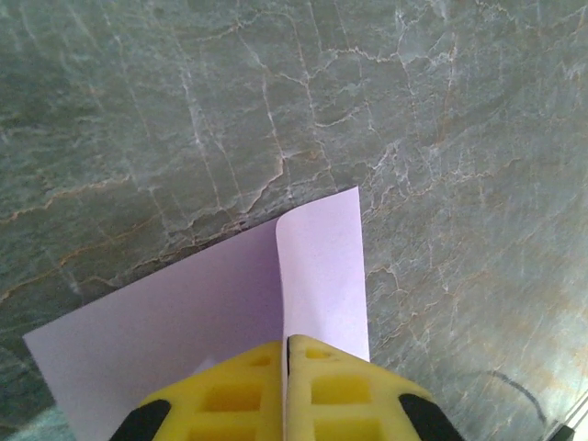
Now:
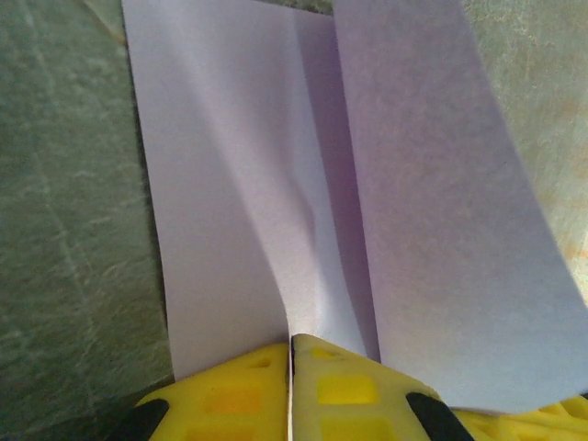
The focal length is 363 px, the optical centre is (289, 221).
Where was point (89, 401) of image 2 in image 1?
out of view
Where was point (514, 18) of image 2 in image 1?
[448, 177]
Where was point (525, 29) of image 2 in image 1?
[469, 174]
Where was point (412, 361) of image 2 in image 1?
out of view
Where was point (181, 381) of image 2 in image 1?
on the gripper
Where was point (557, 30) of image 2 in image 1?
[522, 145]
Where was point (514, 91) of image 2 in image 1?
[465, 227]
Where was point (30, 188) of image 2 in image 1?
out of view
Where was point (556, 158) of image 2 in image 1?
[555, 237]
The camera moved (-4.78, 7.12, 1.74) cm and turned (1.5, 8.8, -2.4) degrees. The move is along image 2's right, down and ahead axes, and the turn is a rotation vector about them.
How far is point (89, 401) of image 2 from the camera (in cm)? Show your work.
In image 1: out of view, so can't triangulate
Depth by eye: about 6.0 cm
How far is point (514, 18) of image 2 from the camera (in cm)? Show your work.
In image 1: (448, 177)
Lens distortion: small
Corrected for the turn = (448, 177) rotated by (-1.5, -8.8, 2.4) degrees = (386, 194)
Parallax in y = 194 - 18 = 176 px
Pixels from centre = 194 - 221 = -27 px
Depth = (focal length * move down - pixels from centre * move ahead) / parallax = (363 * 7.12 - (-27) * 1.74) / 176 = (2584.56 - (-46.98)) / 176 = 2631.54 / 176 = 15.0 cm
